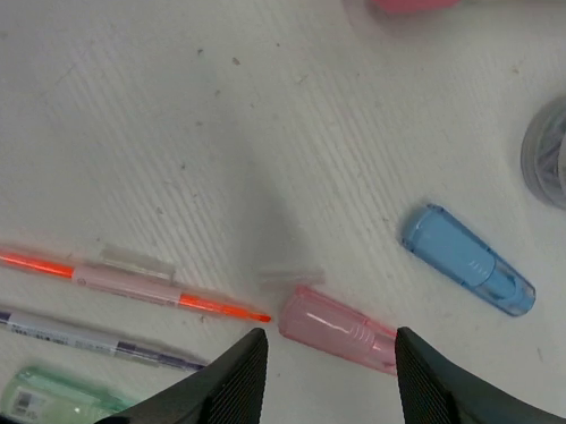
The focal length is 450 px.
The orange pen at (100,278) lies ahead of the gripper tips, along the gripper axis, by 1.9 in.
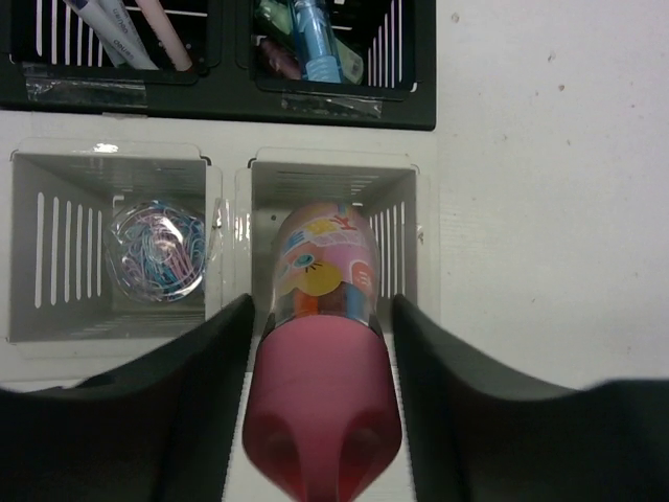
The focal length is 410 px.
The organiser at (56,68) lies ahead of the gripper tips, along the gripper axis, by 3.2 in.
